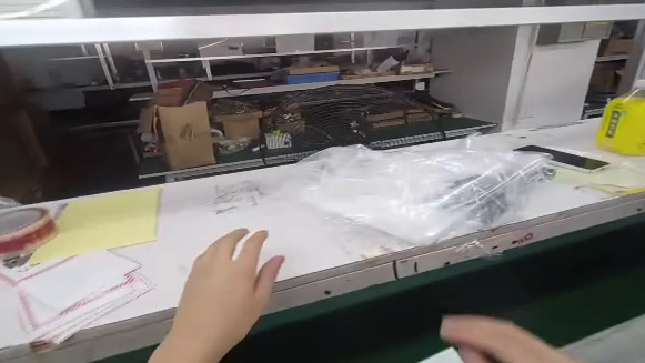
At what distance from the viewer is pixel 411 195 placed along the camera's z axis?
1.756 ft

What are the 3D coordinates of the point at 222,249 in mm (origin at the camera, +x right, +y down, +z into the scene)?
(-105, 90, 372)

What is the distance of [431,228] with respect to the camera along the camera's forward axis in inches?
19.92

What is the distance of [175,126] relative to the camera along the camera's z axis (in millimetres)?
1710

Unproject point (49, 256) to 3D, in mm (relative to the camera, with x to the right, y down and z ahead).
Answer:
(-395, 141, 503)

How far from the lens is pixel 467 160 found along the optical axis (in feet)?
2.126

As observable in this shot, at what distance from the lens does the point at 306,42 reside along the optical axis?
225.8 cm

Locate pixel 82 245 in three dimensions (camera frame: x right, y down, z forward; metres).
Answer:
(-0.362, 0.125, 0.526)

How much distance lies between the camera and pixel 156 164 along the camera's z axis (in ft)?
6.520

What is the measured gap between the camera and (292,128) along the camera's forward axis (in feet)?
7.208

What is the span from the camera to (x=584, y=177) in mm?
687

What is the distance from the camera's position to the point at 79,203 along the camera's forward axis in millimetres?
652
